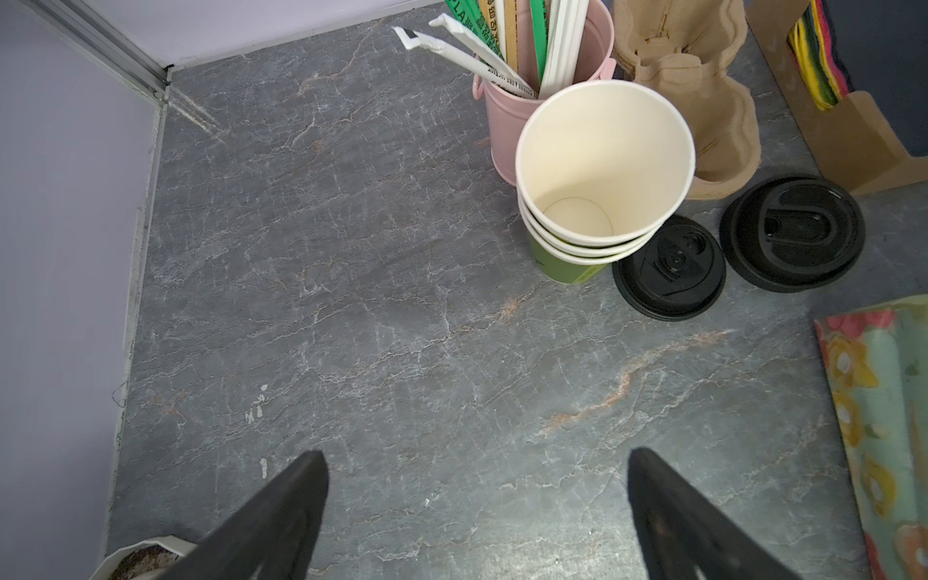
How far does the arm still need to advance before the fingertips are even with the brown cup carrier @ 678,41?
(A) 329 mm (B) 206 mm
A
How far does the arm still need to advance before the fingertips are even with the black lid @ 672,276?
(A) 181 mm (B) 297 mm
A
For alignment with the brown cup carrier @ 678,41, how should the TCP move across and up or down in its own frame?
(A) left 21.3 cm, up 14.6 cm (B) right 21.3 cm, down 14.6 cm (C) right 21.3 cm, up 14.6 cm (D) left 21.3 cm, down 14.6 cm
C
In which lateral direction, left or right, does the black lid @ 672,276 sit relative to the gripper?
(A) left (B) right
B
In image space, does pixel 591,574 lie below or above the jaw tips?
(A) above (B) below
B
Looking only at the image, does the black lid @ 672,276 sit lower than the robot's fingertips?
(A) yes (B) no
B
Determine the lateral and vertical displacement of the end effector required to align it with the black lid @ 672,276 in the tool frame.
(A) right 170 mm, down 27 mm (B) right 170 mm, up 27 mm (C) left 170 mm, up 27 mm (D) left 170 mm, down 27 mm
A
